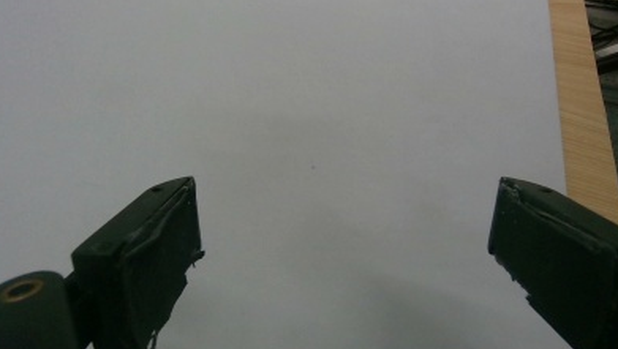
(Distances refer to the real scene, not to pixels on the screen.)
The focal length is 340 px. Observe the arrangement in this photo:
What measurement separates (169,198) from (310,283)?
0.079 metres

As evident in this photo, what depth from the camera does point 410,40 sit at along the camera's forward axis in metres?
0.219

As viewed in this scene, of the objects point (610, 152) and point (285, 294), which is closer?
point (285, 294)

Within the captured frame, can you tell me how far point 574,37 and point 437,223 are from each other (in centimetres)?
21.0

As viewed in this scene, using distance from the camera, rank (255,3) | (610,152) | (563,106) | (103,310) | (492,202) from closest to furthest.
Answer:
(103,310)
(492,202)
(610,152)
(563,106)
(255,3)

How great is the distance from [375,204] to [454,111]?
75 mm

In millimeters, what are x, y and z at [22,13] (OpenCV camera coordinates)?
(-193, -109, 233)

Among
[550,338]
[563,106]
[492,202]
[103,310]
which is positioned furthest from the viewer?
[563,106]

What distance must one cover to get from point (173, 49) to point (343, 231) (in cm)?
15.6

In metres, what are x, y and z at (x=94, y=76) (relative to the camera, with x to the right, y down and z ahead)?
(-0.126, -0.057, 0.201)

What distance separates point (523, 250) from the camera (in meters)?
0.080

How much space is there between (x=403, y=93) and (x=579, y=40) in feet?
0.536

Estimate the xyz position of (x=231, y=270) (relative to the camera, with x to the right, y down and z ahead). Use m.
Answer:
(-0.032, 0.040, 0.142)

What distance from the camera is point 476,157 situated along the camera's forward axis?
172 mm

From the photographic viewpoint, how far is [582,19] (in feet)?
0.861

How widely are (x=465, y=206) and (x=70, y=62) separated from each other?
237 millimetres

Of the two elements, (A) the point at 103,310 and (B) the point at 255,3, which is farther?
(B) the point at 255,3

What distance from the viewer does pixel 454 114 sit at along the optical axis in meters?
0.187

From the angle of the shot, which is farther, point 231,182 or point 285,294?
point 231,182

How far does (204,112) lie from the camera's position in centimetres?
18.7

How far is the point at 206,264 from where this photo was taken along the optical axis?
14.4cm

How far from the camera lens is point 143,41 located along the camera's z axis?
0.715ft

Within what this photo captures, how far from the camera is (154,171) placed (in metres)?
0.167
